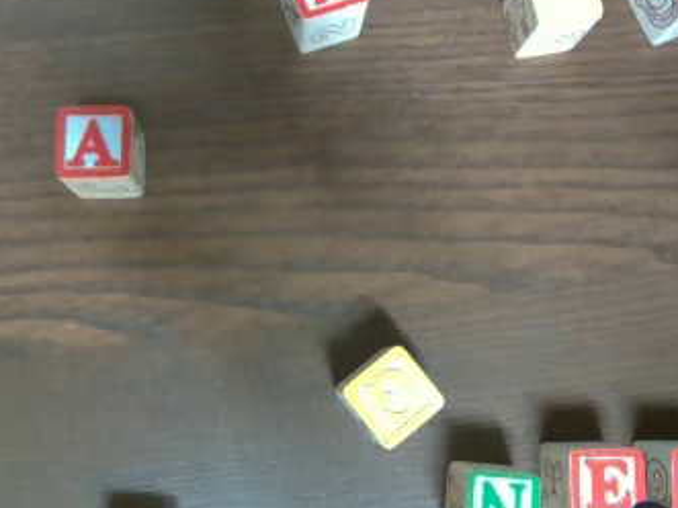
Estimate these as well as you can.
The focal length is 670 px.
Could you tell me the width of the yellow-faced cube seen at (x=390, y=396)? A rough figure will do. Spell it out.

thirty-one millimetres

